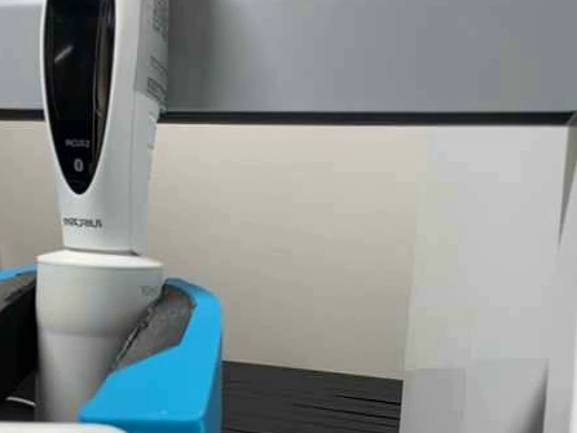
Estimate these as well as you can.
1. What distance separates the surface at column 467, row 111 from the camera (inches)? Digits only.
6.6
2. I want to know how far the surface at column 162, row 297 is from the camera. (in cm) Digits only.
12.1
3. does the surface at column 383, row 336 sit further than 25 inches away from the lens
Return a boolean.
True
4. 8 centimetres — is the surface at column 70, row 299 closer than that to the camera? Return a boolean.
False
